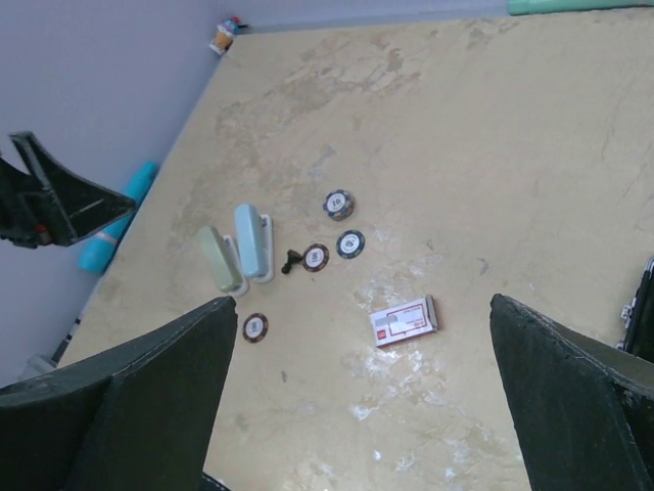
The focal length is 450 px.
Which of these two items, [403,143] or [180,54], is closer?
[403,143]

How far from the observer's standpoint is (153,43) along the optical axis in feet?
2.817

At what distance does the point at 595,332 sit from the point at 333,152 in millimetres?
417

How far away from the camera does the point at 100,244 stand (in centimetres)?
82.1

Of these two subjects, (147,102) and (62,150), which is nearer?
(62,150)

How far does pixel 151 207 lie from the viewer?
0.820 metres

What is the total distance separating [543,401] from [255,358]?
508 mm

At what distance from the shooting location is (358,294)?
1.773 ft

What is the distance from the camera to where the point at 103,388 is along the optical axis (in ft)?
0.258

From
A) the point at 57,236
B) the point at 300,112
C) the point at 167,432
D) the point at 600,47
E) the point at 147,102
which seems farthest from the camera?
the point at 147,102

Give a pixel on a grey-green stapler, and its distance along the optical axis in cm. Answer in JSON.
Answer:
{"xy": [220, 259], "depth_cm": 61.7}

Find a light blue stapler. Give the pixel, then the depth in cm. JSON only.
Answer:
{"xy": [251, 240], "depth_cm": 60.0}

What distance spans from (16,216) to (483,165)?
48.0cm

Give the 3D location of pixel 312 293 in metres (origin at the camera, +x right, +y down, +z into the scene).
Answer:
(-0.018, 0.061, 0.575)

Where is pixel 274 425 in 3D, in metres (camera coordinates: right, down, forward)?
(-0.061, 0.211, 0.525)

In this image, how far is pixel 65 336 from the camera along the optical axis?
83.5cm

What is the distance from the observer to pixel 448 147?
56.2cm

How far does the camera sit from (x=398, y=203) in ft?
1.853

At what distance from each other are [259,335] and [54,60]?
55.7cm
